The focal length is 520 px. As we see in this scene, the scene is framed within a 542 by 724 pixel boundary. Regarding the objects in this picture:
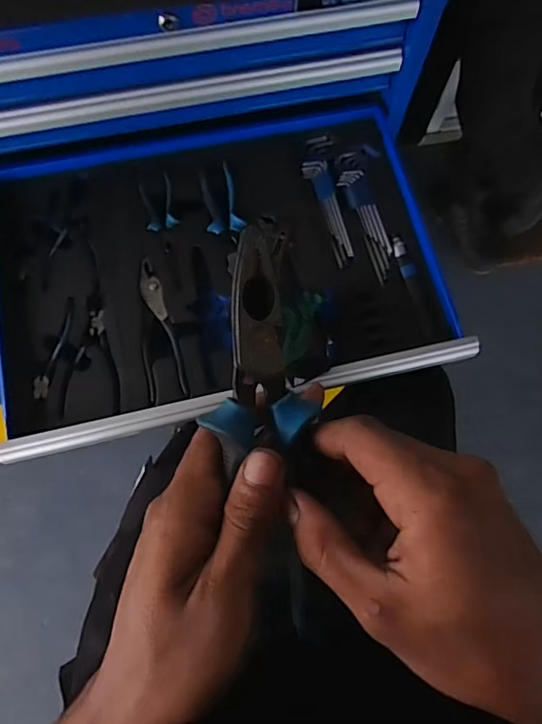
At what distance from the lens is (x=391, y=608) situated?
210 mm

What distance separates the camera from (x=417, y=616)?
0.205 meters

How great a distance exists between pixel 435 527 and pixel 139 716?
148 millimetres

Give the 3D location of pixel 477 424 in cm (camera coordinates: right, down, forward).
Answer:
(76.0, 23.0, 191.5)

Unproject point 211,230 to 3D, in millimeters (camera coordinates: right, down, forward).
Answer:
(-85, -186, 737)

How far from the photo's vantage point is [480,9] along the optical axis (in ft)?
4.086

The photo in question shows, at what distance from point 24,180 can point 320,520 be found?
71.0 cm

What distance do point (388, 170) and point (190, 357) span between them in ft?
1.337

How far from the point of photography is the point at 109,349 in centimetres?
68.5

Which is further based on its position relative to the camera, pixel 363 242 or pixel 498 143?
pixel 498 143

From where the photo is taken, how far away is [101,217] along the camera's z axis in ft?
2.413

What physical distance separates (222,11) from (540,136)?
0.984 metres

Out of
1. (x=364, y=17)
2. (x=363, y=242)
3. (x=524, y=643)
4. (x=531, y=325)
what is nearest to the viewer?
(x=524, y=643)

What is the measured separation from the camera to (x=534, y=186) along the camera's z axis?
137.4 cm

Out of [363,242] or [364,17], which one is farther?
[363,242]

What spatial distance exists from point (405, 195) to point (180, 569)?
2.246 feet

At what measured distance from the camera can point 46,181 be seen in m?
0.744

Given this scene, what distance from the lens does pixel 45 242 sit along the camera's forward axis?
28.52 inches

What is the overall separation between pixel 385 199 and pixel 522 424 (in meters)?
1.314

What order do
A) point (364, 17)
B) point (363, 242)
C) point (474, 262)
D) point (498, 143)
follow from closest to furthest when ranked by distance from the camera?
point (364, 17) < point (363, 242) < point (498, 143) < point (474, 262)

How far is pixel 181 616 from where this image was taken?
218 mm

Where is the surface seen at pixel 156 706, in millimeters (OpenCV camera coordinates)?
(-48, 144, 218)

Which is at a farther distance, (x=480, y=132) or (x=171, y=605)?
(x=480, y=132)
